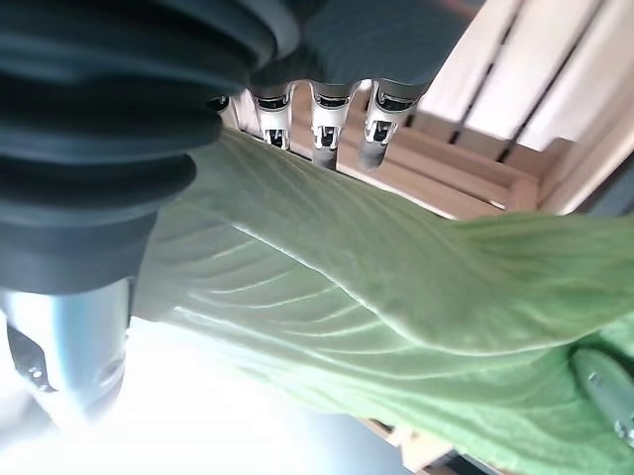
<question>From the camera's point of view, how much farther is the point at (x=559, y=136) than the point at (x=361, y=233)?
A) 346 millimeters
B) 530 millimeters
C) 812 millimeters</question>
<answer>A</answer>
<question>Work out how far the point at (x=527, y=333) is from the camera's viewpoint.
A) 41 millimeters
B) 67 millimeters
C) 111 millimeters
D) 182 millimeters</question>
<answer>C</answer>
<question>Say which is nearer to the lens: the point at (x=516, y=438) or the point at (x=389, y=30).
A) the point at (x=516, y=438)
B) the point at (x=389, y=30)</question>
<answer>B</answer>
